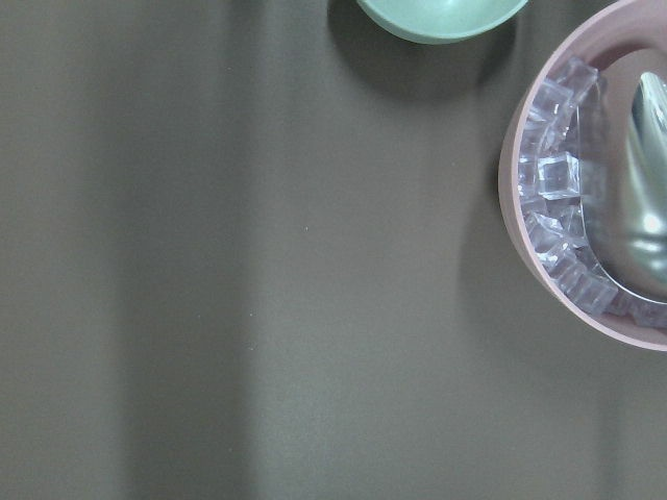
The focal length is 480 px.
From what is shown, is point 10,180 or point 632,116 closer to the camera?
point 632,116

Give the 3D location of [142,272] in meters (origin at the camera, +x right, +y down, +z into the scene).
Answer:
(-0.136, 0.017, 0.341)

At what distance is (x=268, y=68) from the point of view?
0.337 metres

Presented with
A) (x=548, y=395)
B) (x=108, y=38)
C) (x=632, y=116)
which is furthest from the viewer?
(x=548, y=395)

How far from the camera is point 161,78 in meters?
0.335

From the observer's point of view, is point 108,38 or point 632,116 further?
point 108,38

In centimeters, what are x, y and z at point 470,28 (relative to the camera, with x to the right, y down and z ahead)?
(8.6, -13.9, 30.4)

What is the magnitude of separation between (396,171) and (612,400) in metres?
0.236

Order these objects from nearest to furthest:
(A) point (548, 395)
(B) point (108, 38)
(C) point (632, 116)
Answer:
(C) point (632, 116)
(B) point (108, 38)
(A) point (548, 395)

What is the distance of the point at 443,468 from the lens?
14.08 inches

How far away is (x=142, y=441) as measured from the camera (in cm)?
34.7

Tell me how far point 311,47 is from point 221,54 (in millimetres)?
63

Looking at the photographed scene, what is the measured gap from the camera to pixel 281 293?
34.6 cm

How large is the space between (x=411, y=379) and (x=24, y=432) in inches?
11.03

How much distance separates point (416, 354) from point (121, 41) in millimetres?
303

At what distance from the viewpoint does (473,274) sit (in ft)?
1.151

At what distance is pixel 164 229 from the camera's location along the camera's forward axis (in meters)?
0.340

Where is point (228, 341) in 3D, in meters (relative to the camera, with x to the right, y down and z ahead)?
(-0.076, 0.067, 0.346)

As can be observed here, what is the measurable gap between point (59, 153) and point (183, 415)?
204 mm

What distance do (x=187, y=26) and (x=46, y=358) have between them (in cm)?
25.4

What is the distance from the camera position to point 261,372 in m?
0.348

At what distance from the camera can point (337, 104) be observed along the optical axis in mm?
341
